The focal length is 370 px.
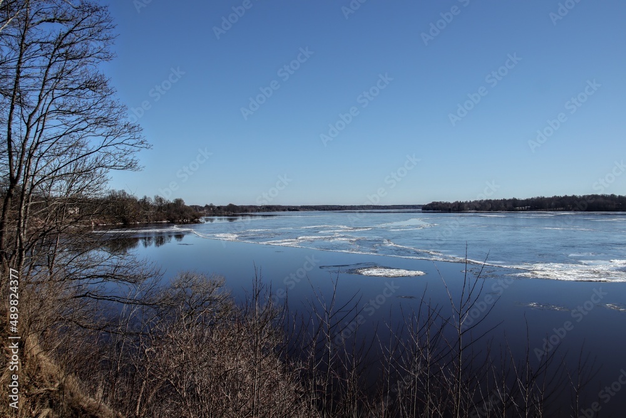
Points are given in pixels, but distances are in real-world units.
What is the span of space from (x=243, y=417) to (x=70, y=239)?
23.4 ft

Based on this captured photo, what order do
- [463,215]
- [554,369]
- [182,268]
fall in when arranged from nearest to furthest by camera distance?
[554,369] → [182,268] → [463,215]

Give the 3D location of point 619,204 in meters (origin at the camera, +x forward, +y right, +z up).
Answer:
(76.81, 64.30, 0.92)

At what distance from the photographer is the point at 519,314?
1023 centimetres

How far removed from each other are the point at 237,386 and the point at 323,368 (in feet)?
9.50

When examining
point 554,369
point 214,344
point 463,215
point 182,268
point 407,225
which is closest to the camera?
point 214,344

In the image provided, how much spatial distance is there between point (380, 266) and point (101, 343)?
12.1 meters

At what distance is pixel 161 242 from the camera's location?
3095cm

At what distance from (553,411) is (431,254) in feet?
48.2

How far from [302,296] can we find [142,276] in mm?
4943

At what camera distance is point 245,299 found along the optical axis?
38.7ft

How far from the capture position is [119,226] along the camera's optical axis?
11.2 metres

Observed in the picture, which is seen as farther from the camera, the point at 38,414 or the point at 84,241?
the point at 84,241

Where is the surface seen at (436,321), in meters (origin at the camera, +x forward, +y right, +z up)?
(9.59, 3.22, -2.94)

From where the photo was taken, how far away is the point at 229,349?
5258 mm

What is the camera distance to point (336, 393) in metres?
6.46

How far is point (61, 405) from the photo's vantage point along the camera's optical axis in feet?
16.2

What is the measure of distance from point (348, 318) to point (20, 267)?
24.2ft

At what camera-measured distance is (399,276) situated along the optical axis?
15023 mm

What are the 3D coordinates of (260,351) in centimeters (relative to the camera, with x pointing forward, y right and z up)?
(414, -59, -161)

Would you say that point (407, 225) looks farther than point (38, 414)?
Yes

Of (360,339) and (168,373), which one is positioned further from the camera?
(360,339)

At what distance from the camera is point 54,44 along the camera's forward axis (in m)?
6.94
